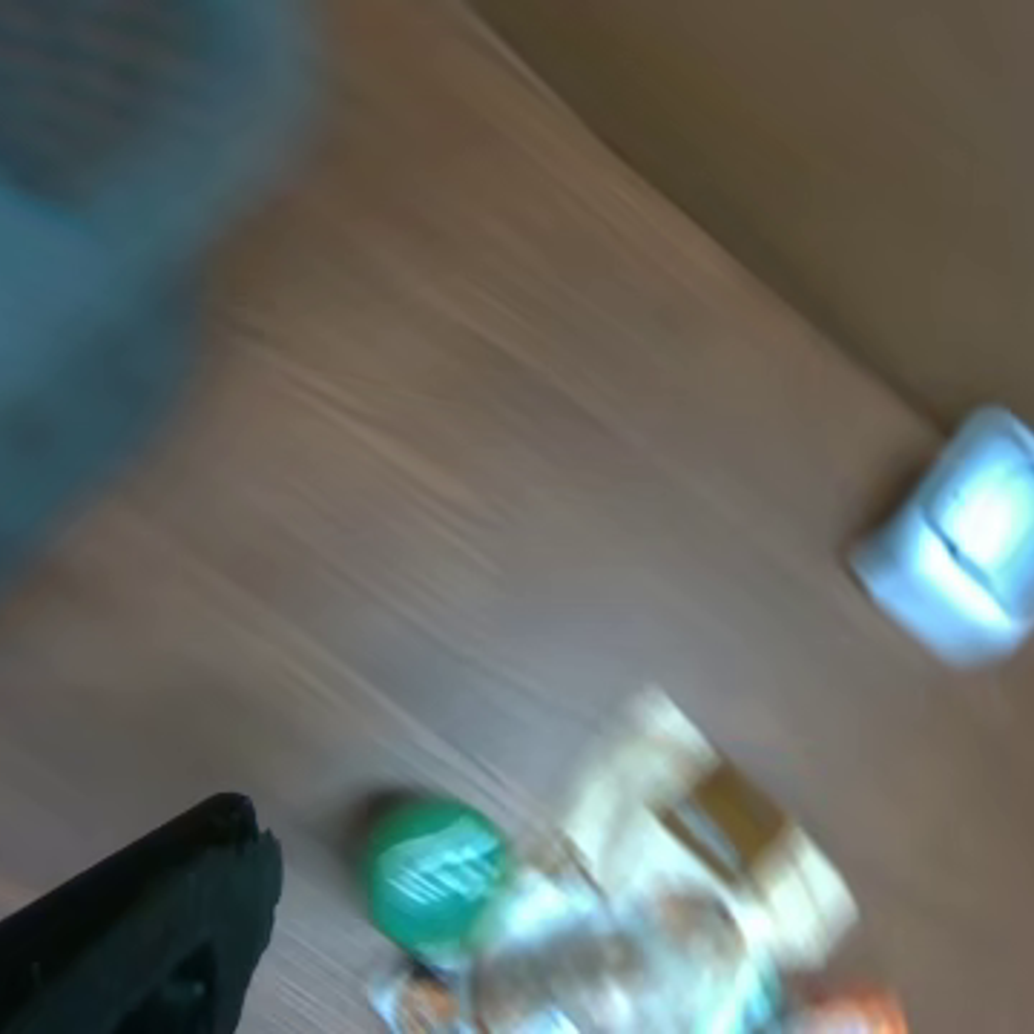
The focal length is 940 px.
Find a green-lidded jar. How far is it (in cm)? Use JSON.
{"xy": [435, 848], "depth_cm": 42.1}
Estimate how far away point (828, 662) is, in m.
0.607
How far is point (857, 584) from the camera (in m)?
0.629
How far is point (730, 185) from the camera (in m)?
0.629
